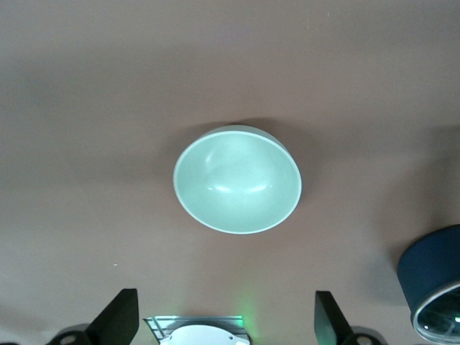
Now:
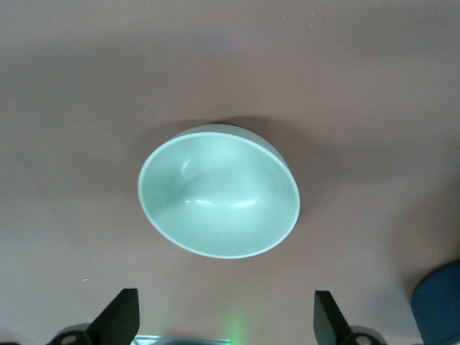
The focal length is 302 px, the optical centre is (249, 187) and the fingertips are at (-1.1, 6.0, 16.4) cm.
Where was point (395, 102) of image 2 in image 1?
[374, 100]
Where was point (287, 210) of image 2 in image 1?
[291, 192]
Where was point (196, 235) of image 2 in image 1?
[218, 215]
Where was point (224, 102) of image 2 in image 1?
[238, 107]
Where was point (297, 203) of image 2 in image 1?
[299, 185]
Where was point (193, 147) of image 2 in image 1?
[214, 144]
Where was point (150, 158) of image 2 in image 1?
[183, 154]
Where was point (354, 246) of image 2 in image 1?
[347, 223]
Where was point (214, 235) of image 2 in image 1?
[231, 215]
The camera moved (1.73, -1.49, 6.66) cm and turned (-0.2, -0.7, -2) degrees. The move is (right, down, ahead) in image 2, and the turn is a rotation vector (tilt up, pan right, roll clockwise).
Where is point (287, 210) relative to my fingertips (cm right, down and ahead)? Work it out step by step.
Same point in image 1: (291, 192)
Lens distortion: small
Corrected for the turn = (291, 192) rotated by (0.2, 0.7, 2) degrees = (295, 192)
Parallax in y = 192 - 210 = -18 px
Pixels from centre = 192 - 187 = 5 px
Depth = (focal length × move down - pixels from centre × move ahead) / parallax = (302 × (-1.49) - 5 × 6.66) / (-18) = (-449.98 - 33.3) / (-18) = -483.28 / (-18) = 26.8 cm
Right of the camera = (x - centre x) × depth / focal length = (287 - 249) × 26.8 / 302 = 3.4 cm
Down from the camera = (y - centre y) × depth / focal length = (210 - 187) × 26.8 / 302 = 2.0 cm
From the fingertips = (right, down, depth) - fingertips = (3.4, 2.0, 26.8) - (-1.1, 6.0, 16.4) = (4.5, -4.0, 10.4) cm
Between the fingers? no
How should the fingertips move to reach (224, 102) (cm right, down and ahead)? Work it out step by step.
Same point in image 1: (238, 107)
Lens distortion: small
Corrected for the turn = (238, 107) rotated by (0.2, 0.7, 2) degrees = (245, 106)
Parallax in x = 245 - 224 = 21 px
Pixels from centre = 245 - 249 = -4 px
Depth = (focal length × move right - pixels from centre × move ahead) / parallax = (302 × 1.73 - (-4) × 6.66) / 21 = (522.46 - (-26.64)) / 21 = 549.1 / 21 = 26.1 cm
Right of the camera = (x - centre x) × depth / focal length = (224 - 249) × 26.1 / 302 = -2.2 cm
Down from the camera = (y - centre y) × depth / focal length = (102 - 187) × 26.1 / 302 = -7.3 cm
From the fingertips = (right, down, depth) - fingertips = (-2.2, -7.3, 26.1) - (-1.1, 6.0, 16.4) = (-1.1, -13.3, 9.7) cm
Between the fingers? no
